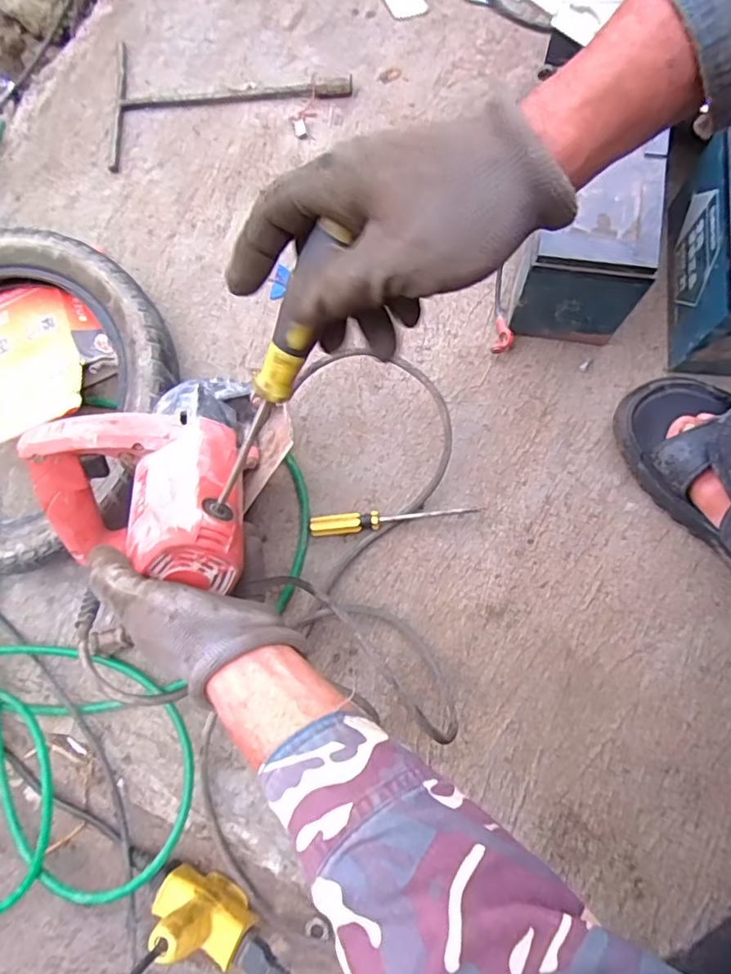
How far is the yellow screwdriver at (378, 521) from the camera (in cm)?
54.7
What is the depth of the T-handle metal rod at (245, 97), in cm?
67.0
